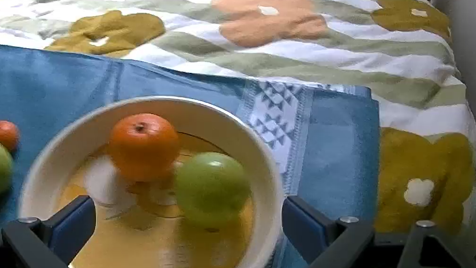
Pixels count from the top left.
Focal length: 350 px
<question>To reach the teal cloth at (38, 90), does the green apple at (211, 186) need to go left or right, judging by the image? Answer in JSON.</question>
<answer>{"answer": "left"}</answer>
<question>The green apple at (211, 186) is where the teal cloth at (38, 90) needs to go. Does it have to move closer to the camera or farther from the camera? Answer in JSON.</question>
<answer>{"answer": "closer"}</answer>
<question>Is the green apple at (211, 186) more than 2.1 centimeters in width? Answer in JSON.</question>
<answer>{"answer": true}</answer>
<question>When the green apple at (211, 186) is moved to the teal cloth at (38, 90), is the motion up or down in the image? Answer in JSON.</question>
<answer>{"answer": "up"}</answer>
